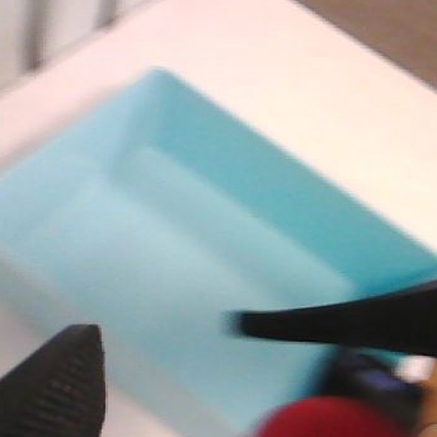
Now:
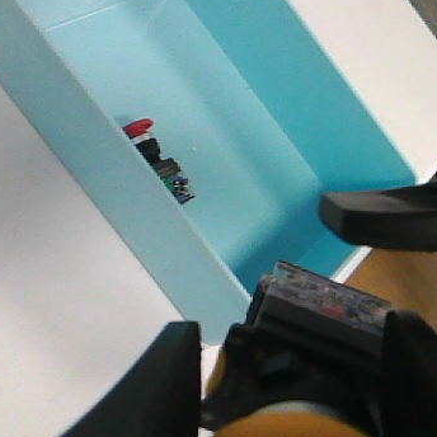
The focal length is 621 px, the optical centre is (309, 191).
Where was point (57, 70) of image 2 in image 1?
[35, 286]
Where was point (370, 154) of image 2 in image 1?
[389, 246]
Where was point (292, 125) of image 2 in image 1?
[305, 239]
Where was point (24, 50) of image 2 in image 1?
[4, 274]
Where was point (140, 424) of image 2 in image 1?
on the gripper
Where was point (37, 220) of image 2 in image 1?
hidden
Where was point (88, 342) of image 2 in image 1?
out of view
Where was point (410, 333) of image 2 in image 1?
on the gripper
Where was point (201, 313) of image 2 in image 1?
out of view
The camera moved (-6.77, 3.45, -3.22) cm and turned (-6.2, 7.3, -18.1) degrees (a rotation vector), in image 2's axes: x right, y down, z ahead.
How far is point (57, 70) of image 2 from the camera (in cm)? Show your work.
Match in image 1: (35, 286)
Lens distortion: small
Corrected for the turn = (35, 286) rotated by (6.2, -7.3, 18.1) degrees = (-70, 115)
Shift in x = -70 - 57 = -127 px
Pixels from centre = -70 - 309 = -379 px
Depth = (focal length × move right - pixels from centre × move ahead) / shift = (621 × (-6.77) - (-379) × (-3.22)) / (-127) = (-4204.17 - 1220.38) / (-127) = -5424.55 / (-127) = 42.7 cm
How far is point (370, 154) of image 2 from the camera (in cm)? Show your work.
Match in image 1: (389, 246)
Lens distortion: small
Corrected for the turn = (389, 246) rotated by (6.2, -7.3, 18.1) degrees = (300, 189)
Shift in x = 300 - 370 = -70 px
Pixels from centre = 300 - 309 = -9 px
Depth = (focal length × move right - pixels from centre × move ahead) / shift = (621 × (-6.77) - (-9) × (-3.22)) / (-70) = (-4204.17 - 28.98) / (-70) = -4233.15 / (-70) = 60.5 cm
